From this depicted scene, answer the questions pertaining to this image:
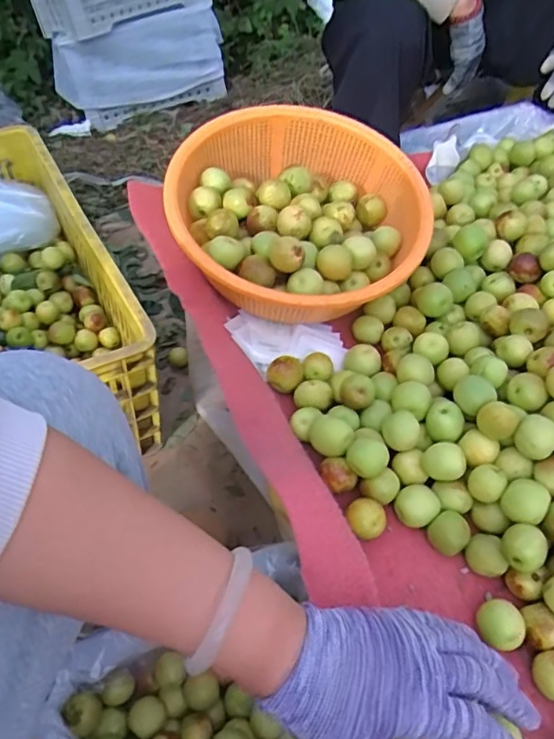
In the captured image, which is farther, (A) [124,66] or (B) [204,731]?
(A) [124,66]

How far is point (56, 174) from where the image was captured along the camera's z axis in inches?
32.90

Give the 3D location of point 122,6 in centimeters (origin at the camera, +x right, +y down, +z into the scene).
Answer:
(-42.8, -100.3, 154.4)

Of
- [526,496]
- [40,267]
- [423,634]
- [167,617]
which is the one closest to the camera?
[167,617]

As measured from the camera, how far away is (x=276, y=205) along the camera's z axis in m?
0.574

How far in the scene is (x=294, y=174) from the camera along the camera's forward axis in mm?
589

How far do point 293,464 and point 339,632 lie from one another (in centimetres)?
14.8

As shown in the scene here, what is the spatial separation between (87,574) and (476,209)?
1.981 ft

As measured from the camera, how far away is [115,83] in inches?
62.89

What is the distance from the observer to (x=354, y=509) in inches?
17.49

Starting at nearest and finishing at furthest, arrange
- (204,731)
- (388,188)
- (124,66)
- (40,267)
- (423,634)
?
(423,634) → (204,731) → (388,188) → (40,267) → (124,66)

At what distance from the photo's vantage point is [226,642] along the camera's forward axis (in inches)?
11.93

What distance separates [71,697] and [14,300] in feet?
1.760

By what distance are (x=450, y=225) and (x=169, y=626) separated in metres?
0.543

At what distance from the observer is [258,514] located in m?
0.835

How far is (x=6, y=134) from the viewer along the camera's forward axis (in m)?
0.893

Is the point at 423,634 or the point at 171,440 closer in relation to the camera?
the point at 423,634

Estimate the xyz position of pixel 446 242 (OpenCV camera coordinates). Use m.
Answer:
(0.192, -0.143, 0.631)

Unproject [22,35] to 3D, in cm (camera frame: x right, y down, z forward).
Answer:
(-78.1, -102.4, 171.3)

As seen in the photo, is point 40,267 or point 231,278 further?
point 40,267

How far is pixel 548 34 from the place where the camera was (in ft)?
3.747

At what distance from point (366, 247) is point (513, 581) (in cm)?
32.5

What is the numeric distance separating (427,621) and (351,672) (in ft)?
0.242
